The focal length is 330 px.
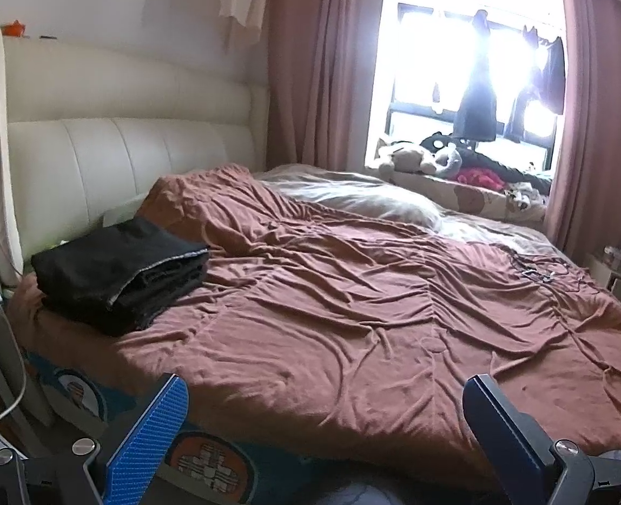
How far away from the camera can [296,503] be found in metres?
0.317

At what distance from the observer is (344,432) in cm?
34.8

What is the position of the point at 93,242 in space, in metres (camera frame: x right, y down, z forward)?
(-0.421, -0.026, 0.550)

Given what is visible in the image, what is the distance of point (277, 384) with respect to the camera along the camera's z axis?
40.9 centimetres

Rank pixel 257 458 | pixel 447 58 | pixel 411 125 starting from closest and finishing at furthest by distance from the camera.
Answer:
pixel 257 458
pixel 447 58
pixel 411 125

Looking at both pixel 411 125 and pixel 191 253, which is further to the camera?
pixel 411 125

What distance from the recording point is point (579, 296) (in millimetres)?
746

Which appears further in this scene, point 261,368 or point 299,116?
point 299,116

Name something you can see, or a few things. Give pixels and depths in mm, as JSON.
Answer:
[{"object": "cream headboard", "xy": [130, 141], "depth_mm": 951}, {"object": "wrinkled brown bedspread", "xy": [374, 314], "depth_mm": 620}]

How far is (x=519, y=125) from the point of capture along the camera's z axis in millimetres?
1936

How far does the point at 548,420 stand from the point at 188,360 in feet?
1.754

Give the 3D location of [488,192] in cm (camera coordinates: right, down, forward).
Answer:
(105.8, -37.3, 177.8)

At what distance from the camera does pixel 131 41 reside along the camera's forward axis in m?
0.871

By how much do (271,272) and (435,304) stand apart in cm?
38.7

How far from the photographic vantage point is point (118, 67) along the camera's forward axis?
0.856 metres

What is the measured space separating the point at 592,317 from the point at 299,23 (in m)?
1.970

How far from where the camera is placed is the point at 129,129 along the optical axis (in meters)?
0.952

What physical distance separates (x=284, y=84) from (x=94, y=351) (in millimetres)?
1770
